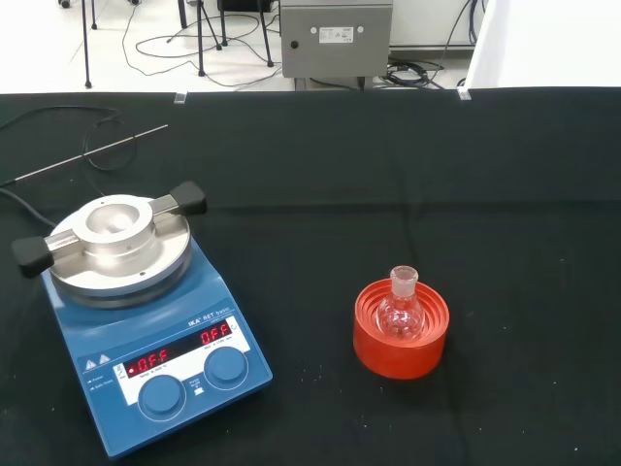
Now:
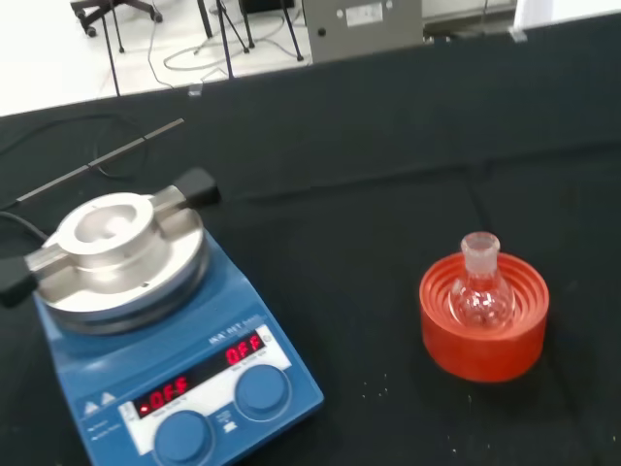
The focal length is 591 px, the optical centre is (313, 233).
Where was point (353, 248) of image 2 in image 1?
[307, 261]
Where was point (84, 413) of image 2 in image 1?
[85, 368]
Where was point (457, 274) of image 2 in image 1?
[385, 294]
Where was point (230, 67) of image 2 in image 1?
[202, 63]
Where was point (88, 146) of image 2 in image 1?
[81, 137]
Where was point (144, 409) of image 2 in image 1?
[132, 370]
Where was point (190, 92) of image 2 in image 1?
[176, 101]
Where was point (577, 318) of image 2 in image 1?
[470, 339]
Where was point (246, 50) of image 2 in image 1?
[219, 48]
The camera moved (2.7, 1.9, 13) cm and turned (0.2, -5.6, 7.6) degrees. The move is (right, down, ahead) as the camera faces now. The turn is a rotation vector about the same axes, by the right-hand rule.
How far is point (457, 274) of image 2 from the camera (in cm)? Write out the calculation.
In image 1: (385, 294)
Lens distortion: small
Corrected for the turn = (385, 294) rotated by (-0.2, 5.6, -7.6) degrees = (452, 283)
Disparity in y = 283 − 274 = 9 px, too small to triangulate
Estimated depth ≈ 48.2 cm
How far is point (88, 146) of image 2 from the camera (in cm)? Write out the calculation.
In image 1: (81, 137)
Lens distortion: small
Corrected for the turn = (81, 137) rotated by (-0.2, 5.6, -7.6) degrees = (135, 169)
Disparity in x = 135 − 88 = 47 px
Pixels from centre = 135 − 313 = -178 px
Depth = (focal length × move right − pixels from centre × move ahead) / disparity = (591 × 2.7 − (-178) × 13) / 47 = (1595.7 − (-2314)) / 47 = 3909.7 / 47 = 83.2 cm
